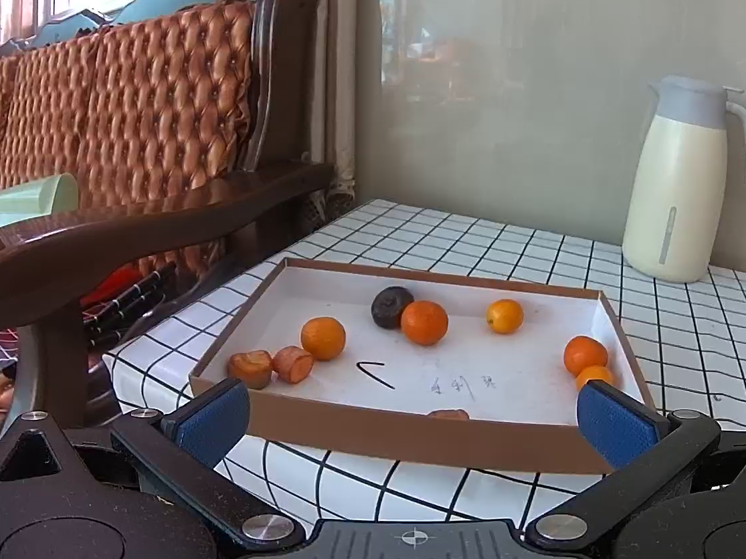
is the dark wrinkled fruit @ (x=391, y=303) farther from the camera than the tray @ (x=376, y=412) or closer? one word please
farther
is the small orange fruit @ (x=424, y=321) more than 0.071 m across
no
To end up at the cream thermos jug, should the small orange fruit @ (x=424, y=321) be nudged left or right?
right
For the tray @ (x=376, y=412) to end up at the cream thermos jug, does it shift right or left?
right
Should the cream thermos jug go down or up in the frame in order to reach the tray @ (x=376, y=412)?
down
